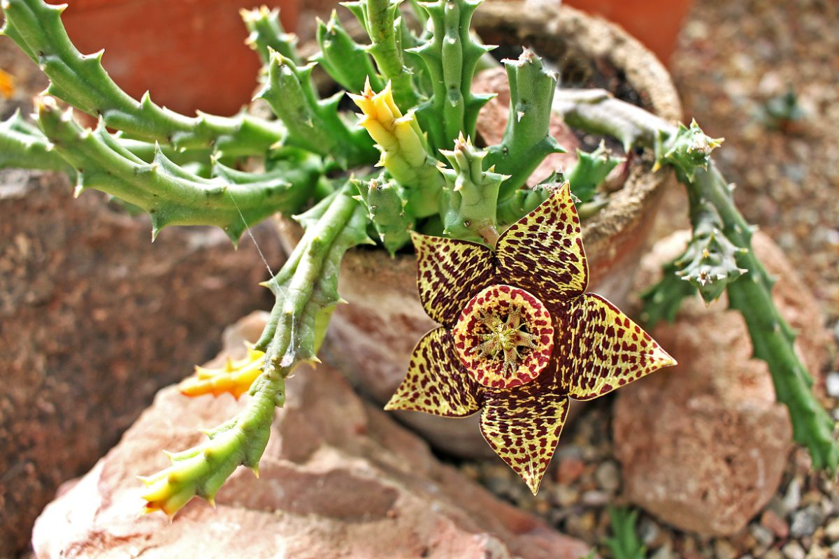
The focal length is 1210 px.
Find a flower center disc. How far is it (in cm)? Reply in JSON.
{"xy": [504, 337], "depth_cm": 26.0}
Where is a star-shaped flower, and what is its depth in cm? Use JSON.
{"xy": [519, 335], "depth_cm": 26.3}
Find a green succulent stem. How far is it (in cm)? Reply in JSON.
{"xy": [280, 349], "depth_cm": 26.0}
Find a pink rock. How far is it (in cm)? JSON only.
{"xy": [712, 408], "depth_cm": 34.8}
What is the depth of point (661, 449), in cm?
34.9
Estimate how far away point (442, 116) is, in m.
0.284
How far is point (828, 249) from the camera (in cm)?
42.6
